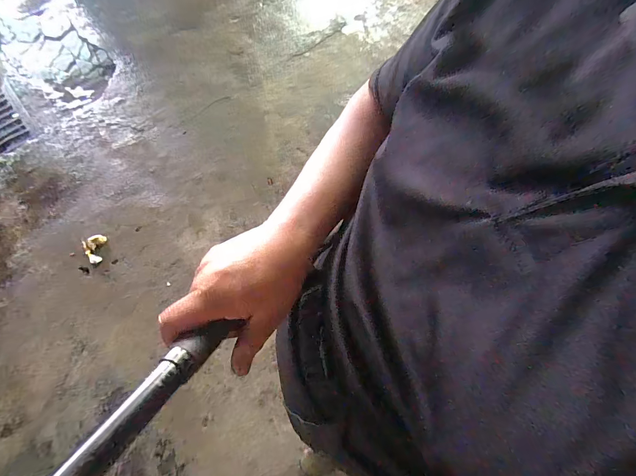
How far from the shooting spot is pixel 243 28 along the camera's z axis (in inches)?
79.15

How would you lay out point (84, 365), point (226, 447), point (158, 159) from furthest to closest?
point (158, 159)
point (84, 365)
point (226, 447)

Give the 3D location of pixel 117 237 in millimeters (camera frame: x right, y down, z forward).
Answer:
(-920, -3, 1485)

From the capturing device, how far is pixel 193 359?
243mm

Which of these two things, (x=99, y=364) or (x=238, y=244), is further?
(x=99, y=364)

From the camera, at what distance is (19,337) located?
1330mm

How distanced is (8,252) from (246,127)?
122.8cm

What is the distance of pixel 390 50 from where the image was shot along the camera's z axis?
6.924 feet

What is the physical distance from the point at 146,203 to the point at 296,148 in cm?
79.2

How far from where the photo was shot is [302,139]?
175.1 cm

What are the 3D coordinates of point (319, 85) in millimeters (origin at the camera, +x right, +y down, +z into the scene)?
(9, -901, 1907)

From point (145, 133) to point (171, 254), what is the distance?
28.45 inches

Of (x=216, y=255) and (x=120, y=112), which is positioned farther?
(x=120, y=112)

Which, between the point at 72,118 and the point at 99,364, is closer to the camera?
the point at 99,364

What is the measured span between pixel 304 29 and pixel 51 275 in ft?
6.409

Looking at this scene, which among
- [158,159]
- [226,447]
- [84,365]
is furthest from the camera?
[158,159]

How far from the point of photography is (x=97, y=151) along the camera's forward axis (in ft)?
5.417

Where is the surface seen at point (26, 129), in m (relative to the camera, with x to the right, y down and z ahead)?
(-1.561, -0.581, 1.732)

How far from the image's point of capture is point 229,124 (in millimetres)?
1741

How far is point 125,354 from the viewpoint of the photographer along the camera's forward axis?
1.379 m

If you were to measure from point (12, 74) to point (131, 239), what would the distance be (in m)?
1.350

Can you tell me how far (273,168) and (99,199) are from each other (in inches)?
33.52

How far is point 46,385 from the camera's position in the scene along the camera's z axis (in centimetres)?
126.1
